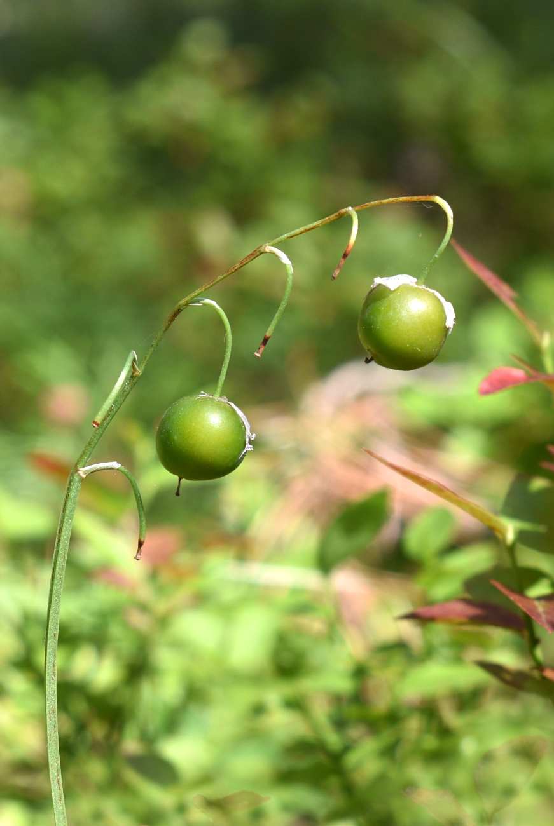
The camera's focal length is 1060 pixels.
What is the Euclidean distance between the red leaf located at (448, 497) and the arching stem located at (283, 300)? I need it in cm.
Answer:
2.4 cm
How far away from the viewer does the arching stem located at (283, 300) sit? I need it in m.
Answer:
0.085 m
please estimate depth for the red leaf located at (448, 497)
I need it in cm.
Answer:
9.4 cm
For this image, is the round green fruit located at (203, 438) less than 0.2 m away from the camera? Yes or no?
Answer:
yes
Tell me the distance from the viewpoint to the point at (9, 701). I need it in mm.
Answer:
127 mm
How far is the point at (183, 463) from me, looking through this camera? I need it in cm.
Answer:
8.8 cm
